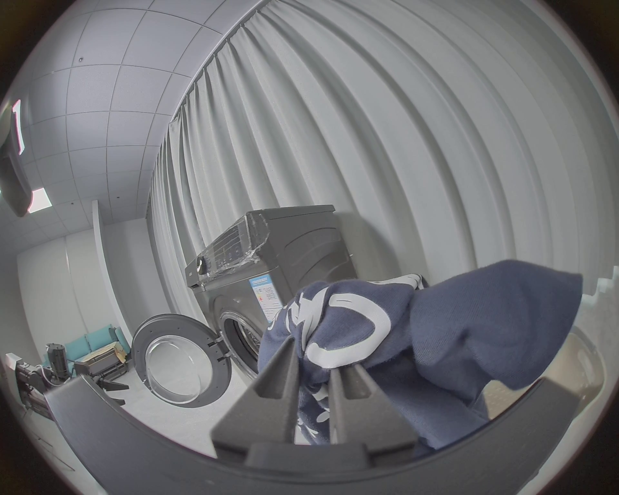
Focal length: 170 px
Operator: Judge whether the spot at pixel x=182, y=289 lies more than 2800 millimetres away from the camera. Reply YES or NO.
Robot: NO
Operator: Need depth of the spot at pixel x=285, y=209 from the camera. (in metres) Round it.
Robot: roughly 0.42 metres
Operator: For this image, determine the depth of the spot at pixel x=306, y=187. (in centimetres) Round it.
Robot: roughly 87 centimetres
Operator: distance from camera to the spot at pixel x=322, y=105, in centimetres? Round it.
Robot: roughly 66 centimetres
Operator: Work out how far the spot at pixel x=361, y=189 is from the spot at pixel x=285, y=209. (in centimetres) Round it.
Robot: roughly 41 centimetres
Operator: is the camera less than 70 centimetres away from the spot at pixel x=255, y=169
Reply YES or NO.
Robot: NO
